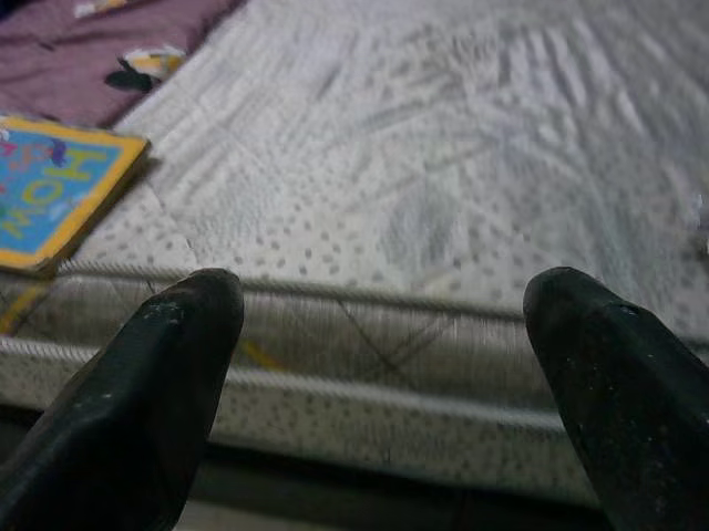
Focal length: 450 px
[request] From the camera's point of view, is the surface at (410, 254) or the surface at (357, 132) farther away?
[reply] The surface at (357, 132).
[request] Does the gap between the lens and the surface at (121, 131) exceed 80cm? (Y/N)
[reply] N.
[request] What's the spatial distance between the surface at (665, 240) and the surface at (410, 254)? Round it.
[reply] 18cm.
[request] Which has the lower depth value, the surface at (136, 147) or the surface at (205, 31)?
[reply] The surface at (136, 147).
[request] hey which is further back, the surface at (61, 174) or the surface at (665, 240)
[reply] The surface at (61, 174).
